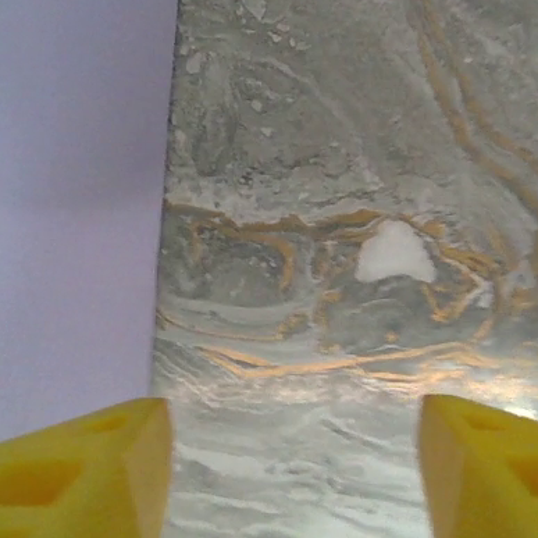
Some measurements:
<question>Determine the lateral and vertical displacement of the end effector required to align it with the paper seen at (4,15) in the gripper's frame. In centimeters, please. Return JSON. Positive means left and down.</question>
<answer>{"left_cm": 7.0, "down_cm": -6.0}</answer>
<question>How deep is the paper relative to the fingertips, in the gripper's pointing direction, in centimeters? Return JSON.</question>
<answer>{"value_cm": 7.0}</answer>
